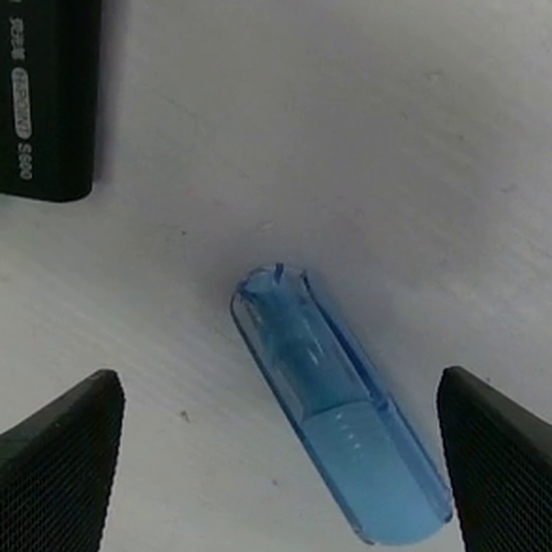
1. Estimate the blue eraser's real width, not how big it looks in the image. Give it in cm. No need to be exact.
2 cm
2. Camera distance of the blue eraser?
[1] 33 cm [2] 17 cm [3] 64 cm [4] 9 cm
2
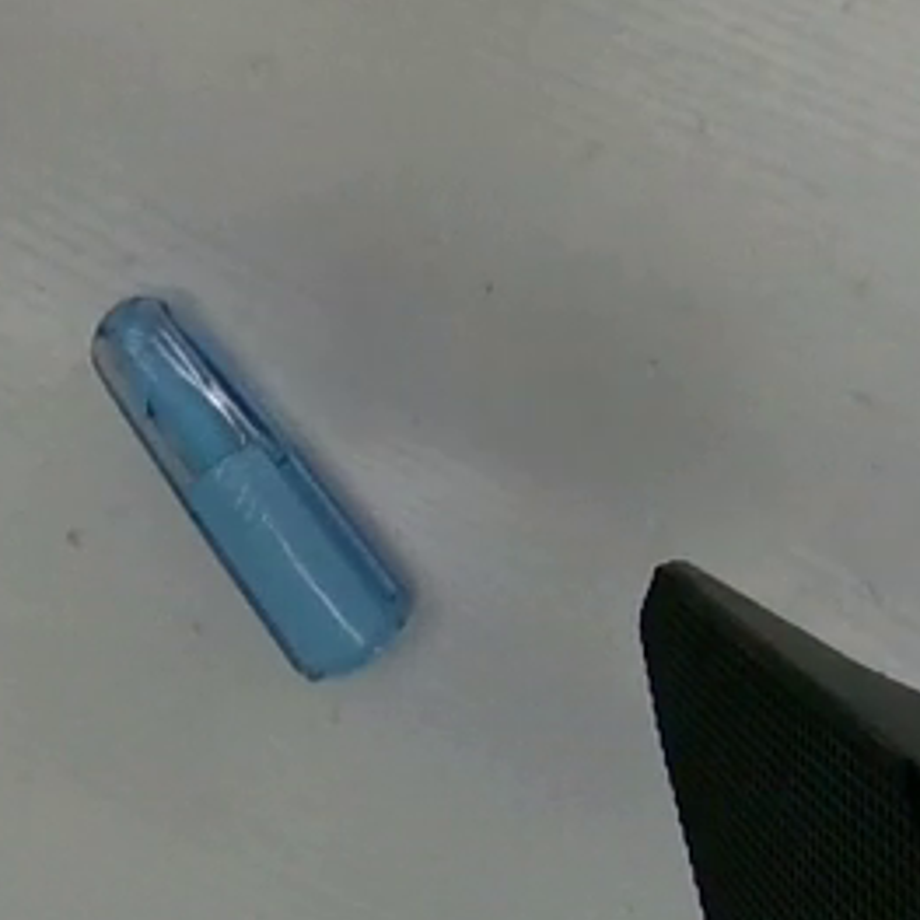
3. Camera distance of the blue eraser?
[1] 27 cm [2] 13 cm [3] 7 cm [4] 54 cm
1
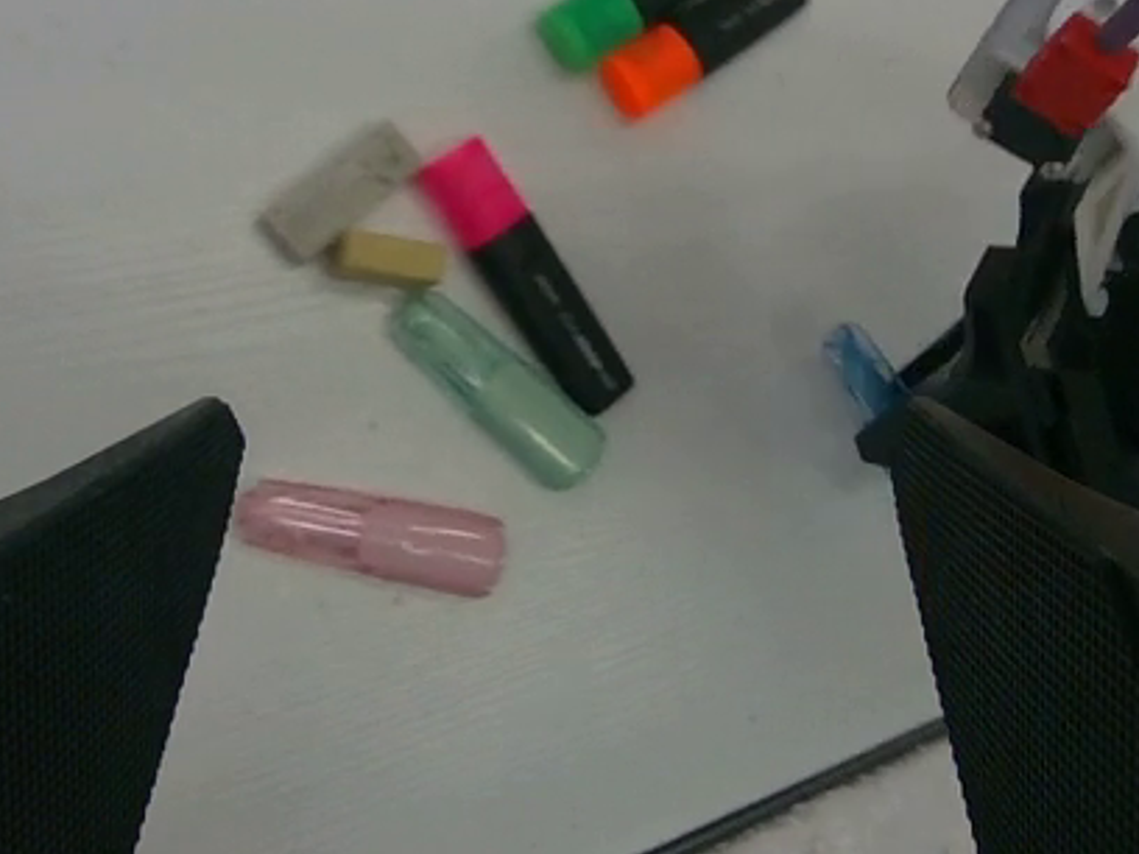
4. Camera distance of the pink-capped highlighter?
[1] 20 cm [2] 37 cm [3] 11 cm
2
